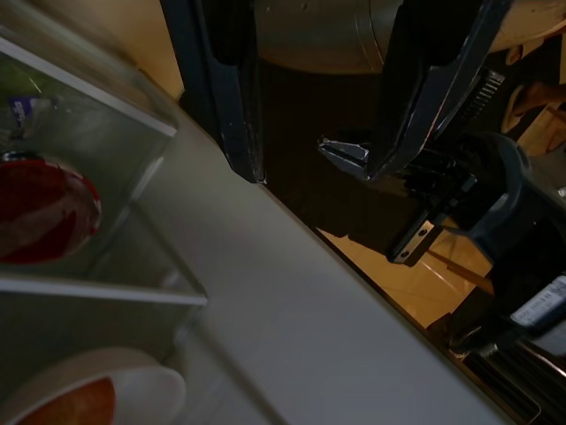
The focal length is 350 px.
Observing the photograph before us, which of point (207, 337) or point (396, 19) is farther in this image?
point (207, 337)

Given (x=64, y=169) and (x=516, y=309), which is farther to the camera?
(x=64, y=169)

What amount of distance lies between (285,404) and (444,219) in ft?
0.560

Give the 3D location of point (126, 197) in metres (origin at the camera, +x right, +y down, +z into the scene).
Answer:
(-0.195, -0.028, 0.443)

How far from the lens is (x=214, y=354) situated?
301 millimetres

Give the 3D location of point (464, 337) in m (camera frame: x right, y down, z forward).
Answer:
(0.108, 0.070, 0.203)

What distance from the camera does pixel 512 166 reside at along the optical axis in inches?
7.00

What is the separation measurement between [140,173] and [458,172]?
0.372 meters

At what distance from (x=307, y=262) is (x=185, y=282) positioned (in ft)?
0.460

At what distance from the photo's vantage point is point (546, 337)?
168 millimetres

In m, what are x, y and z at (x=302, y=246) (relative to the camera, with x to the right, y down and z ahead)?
(0.017, 0.022, 0.278)

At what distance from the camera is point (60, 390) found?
0.224 metres

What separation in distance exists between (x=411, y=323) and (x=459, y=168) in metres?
0.102

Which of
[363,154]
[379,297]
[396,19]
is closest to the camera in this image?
[396,19]

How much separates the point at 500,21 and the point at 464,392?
19.3 centimetres

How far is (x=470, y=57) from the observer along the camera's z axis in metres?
0.065

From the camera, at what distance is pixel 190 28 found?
63mm

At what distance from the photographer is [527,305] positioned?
161 millimetres

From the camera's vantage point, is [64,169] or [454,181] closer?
[454,181]

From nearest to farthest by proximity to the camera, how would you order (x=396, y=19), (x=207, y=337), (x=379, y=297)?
(x=396, y=19) < (x=379, y=297) < (x=207, y=337)

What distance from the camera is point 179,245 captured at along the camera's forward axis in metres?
0.366

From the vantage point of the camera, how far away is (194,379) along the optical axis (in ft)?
1.001

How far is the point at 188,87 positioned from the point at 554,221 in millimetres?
171
